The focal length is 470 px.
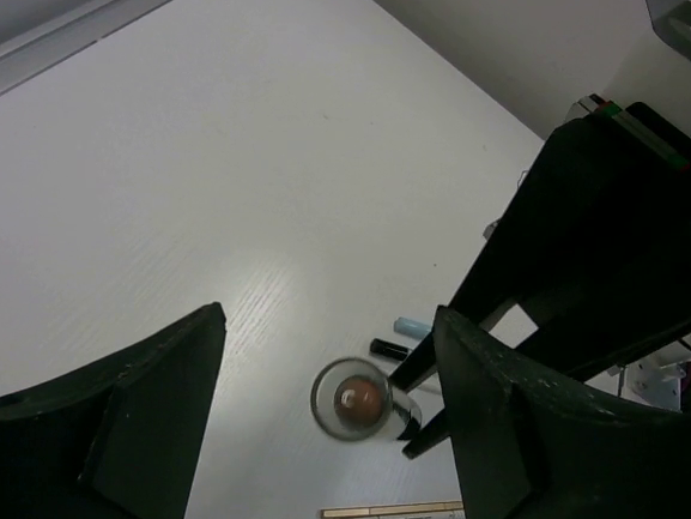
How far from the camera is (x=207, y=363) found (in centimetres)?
13.4

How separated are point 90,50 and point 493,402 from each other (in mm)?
510

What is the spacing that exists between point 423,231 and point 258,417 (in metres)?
0.278

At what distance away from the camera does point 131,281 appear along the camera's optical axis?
37.6cm

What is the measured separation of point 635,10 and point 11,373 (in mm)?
828

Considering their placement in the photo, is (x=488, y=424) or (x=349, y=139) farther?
(x=349, y=139)

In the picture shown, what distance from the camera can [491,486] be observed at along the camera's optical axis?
89 millimetres

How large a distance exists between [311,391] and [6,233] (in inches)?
10.49

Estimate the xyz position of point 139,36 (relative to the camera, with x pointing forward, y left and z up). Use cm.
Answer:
(48.4, 21.5, 23.2)

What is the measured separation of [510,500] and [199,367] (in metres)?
0.083

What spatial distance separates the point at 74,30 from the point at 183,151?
17.2 centimetres

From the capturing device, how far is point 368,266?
0.484 m

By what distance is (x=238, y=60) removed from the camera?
53.1cm

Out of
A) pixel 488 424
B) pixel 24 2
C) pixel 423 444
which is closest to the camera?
pixel 488 424

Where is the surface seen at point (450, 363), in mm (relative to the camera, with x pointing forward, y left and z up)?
(123, -28, -27)

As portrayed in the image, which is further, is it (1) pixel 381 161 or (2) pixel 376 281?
(1) pixel 381 161

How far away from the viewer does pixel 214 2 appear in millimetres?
555

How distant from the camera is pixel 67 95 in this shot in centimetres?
42.1

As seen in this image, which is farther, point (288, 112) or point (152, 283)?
point (288, 112)

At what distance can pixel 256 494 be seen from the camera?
349 millimetres

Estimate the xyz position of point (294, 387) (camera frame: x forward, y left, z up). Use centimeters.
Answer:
(39.6, 4.3, -10.8)

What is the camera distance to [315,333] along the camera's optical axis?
426mm

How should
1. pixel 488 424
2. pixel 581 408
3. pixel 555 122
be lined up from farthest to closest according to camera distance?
pixel 555 122 > pixel 488 424 > pixel 581 408
